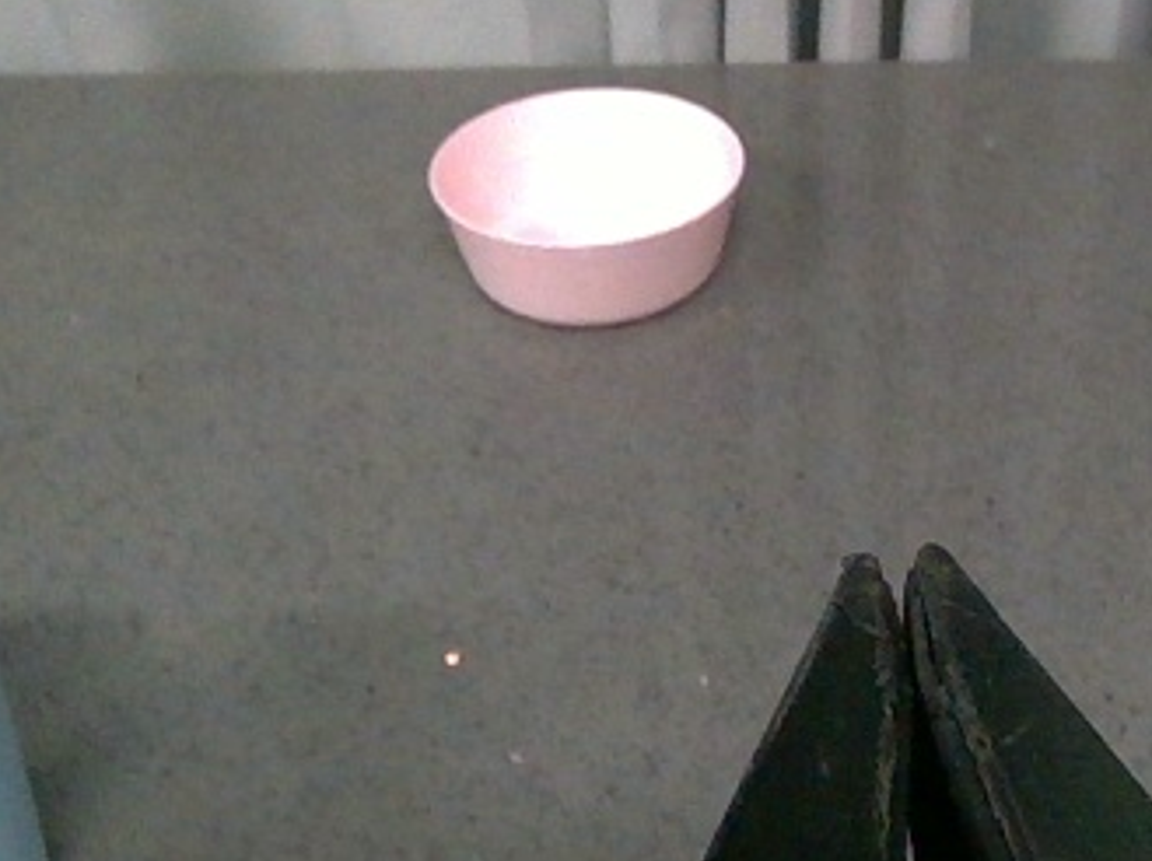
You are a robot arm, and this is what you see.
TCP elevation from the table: 229mm
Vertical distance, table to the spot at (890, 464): 0mm
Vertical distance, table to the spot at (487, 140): 36mm
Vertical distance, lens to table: 304mm
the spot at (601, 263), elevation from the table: 35mm
